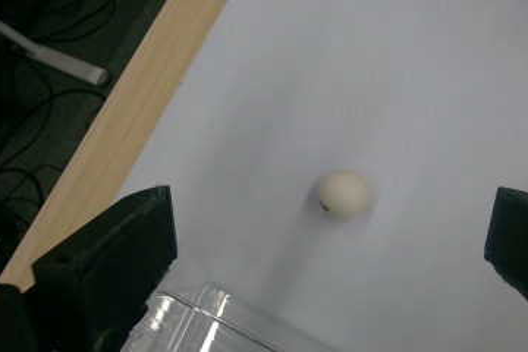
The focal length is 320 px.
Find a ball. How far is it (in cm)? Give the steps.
Location: (343, 194)
Endpoints: (319, 194), (368, 194)
Span in pixels = 368 − 319 = 49 px
True span ≈ 4.0 cm
Distance = focal length × true span / span in pixels = 320 × 4.0 / 49 = 26.1 cm
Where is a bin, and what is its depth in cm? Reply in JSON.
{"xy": [204, 323], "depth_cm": 27.9}
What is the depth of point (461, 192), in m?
0.270
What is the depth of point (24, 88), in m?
1.336
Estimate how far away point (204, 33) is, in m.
0.378
